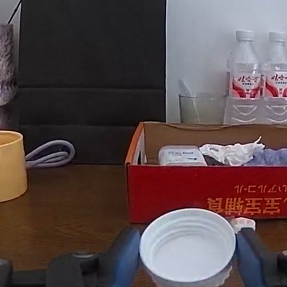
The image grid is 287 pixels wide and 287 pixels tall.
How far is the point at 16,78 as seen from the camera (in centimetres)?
71.2

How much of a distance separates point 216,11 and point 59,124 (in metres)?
0.356

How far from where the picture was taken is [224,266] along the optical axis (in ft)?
0.438

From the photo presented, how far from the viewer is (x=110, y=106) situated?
2.161 feet

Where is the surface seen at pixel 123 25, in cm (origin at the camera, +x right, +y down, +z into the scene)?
(-3.5, -19.1, 62.7)

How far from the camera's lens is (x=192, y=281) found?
0.432 feet

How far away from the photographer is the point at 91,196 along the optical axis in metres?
0.531

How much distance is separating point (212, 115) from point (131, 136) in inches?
6.31

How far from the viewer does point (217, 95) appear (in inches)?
29.31

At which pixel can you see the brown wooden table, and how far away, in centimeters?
[64,209], 49.3 centimeters

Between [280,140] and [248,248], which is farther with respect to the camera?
[280,140]

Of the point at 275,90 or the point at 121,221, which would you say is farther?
the point at 275,90

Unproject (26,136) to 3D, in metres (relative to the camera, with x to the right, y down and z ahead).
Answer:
(-0.206, -0.011, 0.678)

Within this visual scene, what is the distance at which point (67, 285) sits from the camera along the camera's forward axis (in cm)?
8.7

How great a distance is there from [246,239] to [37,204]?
41.9 centimetres

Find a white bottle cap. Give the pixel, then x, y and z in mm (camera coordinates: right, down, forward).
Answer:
[188,254], at (16, 41, 142)

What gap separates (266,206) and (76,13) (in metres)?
0.432

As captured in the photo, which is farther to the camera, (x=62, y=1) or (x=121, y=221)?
(x=62, y=1)

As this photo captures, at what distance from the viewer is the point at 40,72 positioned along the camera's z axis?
25.83 inches
